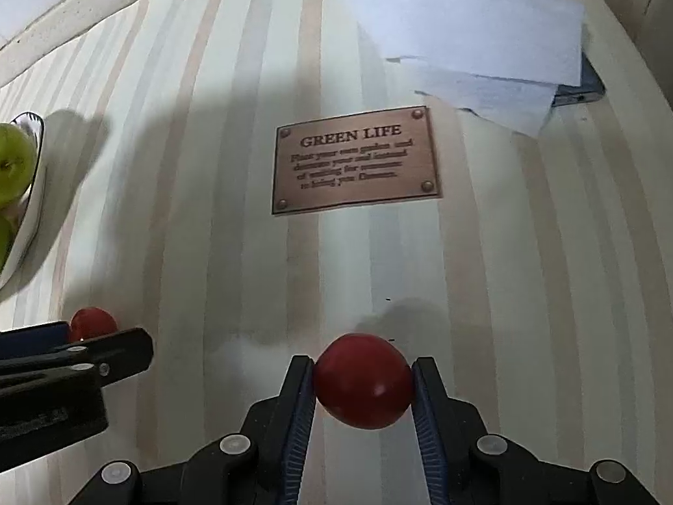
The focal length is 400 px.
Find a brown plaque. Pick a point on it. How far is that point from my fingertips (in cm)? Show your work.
Where the fingertips would meet: at (365, 376), depth: about 12.9 cm
Brown plaque: at (369, 157), depth: about 17.0 cm
Ahead = object depth - fingertip depth = 17.0 - 12.9 = 4.1 cm
Right of the fingertips: about 0.2 cm
Down from the fingertips: about -8.3 cm
Total distance = sqrt(ahead^2 + right^2 + down^2) = sqrt(4.1^2 + 0.2^2 + (-8.3)^2) = 9.3 cm
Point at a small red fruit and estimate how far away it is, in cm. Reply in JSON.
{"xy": [362, 380], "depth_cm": 10.4}
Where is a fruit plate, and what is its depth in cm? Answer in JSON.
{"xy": [23, 213], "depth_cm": 18.2}
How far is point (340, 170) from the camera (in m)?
0.171
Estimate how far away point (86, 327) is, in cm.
15.1
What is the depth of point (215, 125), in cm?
19.4
